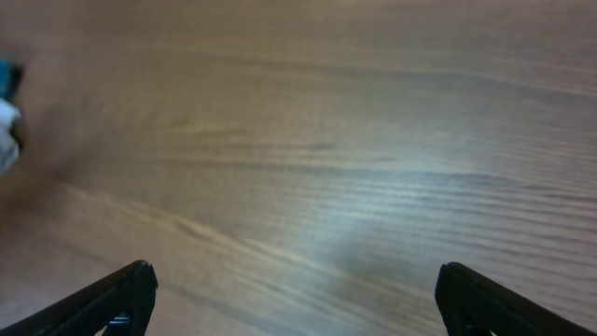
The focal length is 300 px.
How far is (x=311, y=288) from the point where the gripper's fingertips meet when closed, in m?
0.227

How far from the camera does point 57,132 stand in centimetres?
43.6

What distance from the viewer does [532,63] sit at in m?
0.296

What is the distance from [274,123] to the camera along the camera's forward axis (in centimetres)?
35.3

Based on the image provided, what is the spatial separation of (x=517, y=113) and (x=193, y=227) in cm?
35.9

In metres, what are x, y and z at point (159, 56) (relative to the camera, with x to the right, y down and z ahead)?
(-0.189, -0.153, 0.419)

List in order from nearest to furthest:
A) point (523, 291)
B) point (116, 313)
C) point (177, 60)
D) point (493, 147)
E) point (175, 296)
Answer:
1. point (116, 313)
2. point (523, 291)
3. point (493, 147)
4. point (175, 296)
5. point (177, 60)

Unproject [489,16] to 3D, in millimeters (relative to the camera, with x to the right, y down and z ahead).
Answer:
(205, -159, 317)

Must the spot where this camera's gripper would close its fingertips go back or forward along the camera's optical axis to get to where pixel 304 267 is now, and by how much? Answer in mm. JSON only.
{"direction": "forward", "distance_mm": 215}

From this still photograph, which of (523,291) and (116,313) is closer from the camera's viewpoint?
(116,313)

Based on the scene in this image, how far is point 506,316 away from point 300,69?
33.2cm

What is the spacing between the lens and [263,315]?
0.309 meters

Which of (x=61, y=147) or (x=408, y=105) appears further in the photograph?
(x=61, y=147)

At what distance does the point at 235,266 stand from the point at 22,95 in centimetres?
44.9

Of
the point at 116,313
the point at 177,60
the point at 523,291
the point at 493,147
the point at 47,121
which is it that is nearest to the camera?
the point at 116,313

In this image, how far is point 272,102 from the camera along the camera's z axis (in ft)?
1.179

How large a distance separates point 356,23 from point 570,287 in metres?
0.328

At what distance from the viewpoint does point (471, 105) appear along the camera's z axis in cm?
30.3

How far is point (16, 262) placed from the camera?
40.4 centimetres

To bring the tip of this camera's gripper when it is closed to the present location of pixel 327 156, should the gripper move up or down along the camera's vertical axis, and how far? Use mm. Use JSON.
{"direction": "up", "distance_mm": 46}

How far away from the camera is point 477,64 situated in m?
0.309

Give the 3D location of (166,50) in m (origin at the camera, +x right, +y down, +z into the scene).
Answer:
(-0.179, -0.161, 0.418)

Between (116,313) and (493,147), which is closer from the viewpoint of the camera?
(116,313)

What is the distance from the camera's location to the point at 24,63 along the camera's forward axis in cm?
48.7

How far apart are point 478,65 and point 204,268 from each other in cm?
36.3

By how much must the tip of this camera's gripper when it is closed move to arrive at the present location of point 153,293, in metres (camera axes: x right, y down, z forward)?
(-0.045, 0.005, 0.001)

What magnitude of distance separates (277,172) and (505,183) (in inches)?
8.81
